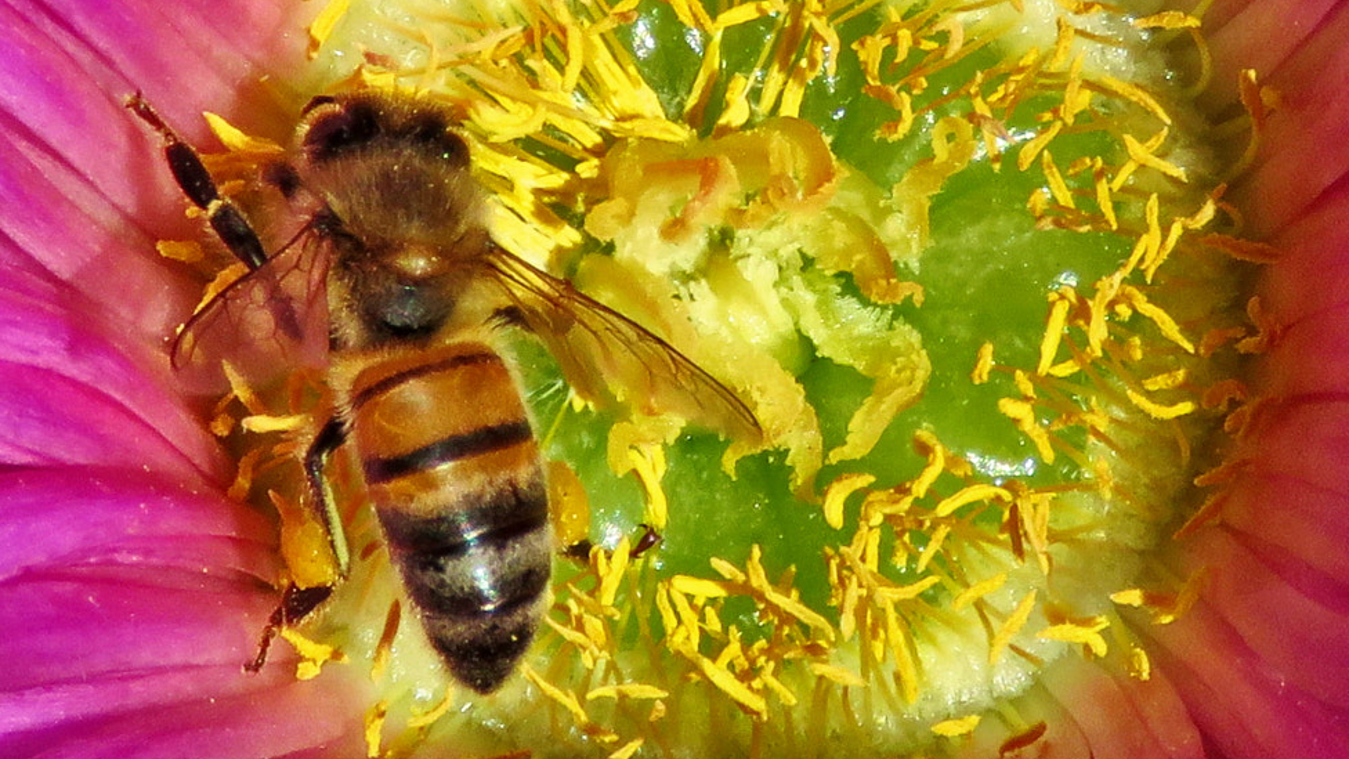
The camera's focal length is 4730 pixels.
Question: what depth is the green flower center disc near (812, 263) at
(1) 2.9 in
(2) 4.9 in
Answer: 2

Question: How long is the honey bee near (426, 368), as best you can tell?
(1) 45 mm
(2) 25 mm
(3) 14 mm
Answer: 3

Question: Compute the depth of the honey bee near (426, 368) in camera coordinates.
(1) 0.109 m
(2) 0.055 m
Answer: 1

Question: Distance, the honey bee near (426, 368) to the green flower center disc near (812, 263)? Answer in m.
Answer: 0.017 m

